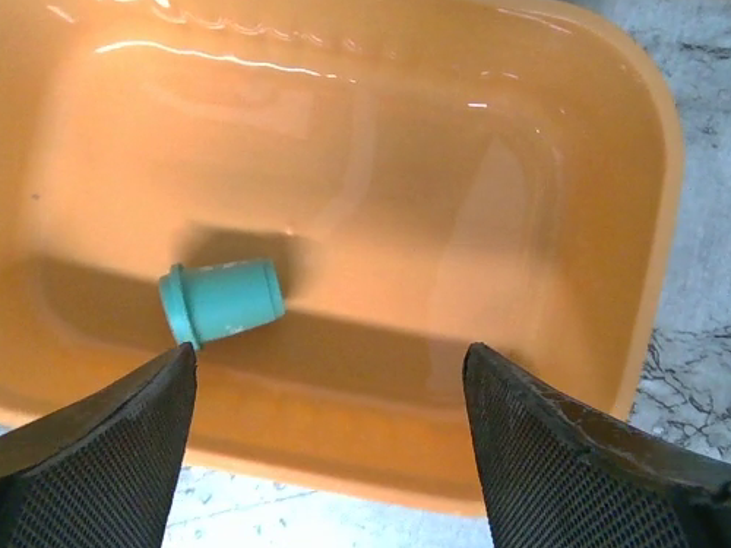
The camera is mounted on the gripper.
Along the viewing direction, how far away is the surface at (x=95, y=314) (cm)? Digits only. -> 24.0
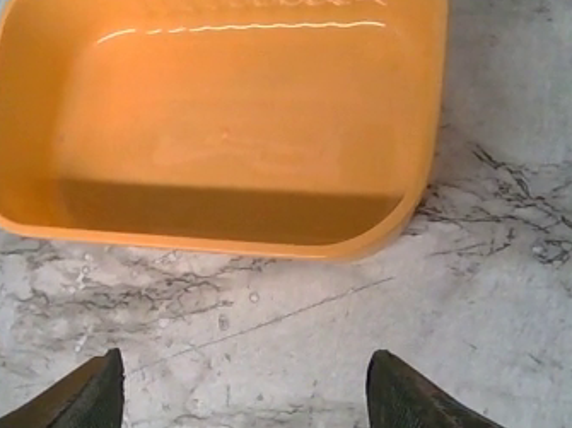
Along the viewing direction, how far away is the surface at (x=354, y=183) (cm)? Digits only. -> 36.5
